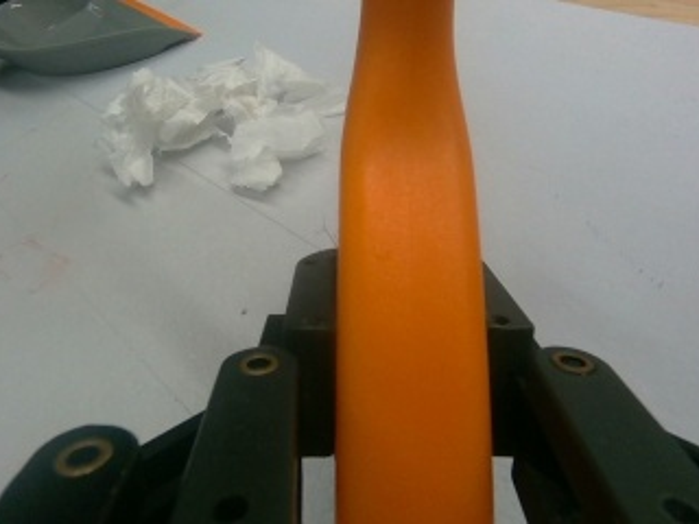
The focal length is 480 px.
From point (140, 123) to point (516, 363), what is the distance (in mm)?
263

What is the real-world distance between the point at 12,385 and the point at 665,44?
42.0cm

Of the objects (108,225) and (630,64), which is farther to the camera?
(630,64)

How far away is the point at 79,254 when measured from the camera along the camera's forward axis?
250mm

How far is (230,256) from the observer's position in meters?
0.236

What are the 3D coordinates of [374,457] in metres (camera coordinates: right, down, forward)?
(0.003, 0.027, 0.065)

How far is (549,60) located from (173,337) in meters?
0.292

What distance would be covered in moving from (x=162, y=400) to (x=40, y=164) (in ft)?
0.701

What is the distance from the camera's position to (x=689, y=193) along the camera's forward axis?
22.7 centimetres

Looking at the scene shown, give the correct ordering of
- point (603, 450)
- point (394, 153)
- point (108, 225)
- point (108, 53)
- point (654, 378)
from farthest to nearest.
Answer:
point (108, 53) → point (108, 225) → point (654, 378) → point (394, 153) → point (603, 450)

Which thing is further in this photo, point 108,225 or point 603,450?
point 108,225

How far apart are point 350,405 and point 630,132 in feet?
0.866

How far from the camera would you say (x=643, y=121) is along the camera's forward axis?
0.875 feet

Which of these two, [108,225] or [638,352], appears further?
[108,225]

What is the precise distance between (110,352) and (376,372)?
17.8 cm

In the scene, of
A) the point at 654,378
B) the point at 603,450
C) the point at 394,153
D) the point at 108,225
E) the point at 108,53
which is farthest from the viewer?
the point at 108,53

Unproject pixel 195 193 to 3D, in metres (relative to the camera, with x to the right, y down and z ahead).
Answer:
(-0.089, -0.040, 0.272)

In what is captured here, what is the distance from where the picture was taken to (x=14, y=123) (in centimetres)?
34.8

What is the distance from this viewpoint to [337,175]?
0.266m

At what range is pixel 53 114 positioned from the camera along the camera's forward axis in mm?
351

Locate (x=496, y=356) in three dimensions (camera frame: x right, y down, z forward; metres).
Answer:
(0.024, 0.015, 0.078)

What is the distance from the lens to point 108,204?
27.5cm

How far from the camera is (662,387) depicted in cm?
16.9
